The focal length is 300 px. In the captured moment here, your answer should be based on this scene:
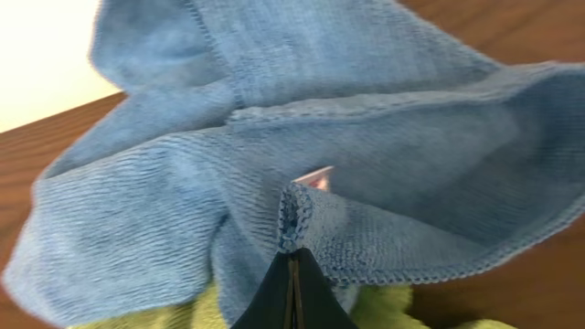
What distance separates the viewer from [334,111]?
12.8 cm

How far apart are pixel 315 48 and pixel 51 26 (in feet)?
0.554

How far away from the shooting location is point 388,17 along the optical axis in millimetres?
145

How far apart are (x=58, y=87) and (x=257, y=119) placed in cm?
16.4

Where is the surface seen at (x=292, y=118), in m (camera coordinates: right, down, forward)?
(0.001, -0.019, 0.127)

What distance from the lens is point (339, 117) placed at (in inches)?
5.05

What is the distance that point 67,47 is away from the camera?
0.188 metres

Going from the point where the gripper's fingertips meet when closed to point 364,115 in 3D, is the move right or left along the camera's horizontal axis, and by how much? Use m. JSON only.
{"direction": "right", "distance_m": 0.033}

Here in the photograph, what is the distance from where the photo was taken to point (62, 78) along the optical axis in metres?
0.195

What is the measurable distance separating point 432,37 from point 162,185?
142 millimetres

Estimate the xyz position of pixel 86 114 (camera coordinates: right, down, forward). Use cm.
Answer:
(-14.1, -3.4, 20.3)

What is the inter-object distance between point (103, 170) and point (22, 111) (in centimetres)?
15.1

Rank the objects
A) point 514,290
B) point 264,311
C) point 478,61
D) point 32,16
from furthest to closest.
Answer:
point 32,16 > point 478,61 > point 514,290 > point 264,311

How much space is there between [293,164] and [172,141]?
50 millimetres

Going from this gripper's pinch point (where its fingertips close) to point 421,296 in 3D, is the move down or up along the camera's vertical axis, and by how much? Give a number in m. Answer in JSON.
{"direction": "down", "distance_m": 0.021}

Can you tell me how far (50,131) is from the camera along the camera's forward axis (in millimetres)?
206

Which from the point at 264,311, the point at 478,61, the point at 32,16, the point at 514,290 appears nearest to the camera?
the point at 264,311

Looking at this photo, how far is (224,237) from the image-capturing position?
0.407ft

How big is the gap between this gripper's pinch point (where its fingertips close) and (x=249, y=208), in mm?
30

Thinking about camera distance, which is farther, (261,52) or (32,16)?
(32,16)

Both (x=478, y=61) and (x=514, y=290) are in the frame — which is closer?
(x=514, y=290)

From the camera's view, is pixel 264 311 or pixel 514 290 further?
pixel 514 290

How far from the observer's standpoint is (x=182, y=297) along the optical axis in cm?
12.4

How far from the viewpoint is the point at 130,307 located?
125 mm

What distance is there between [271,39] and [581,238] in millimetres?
159

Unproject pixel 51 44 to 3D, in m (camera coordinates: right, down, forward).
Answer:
(-0.152, -0.076, 0.187)

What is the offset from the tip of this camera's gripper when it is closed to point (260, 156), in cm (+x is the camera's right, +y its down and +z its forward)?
(-1.2, -3.8, 2.9)
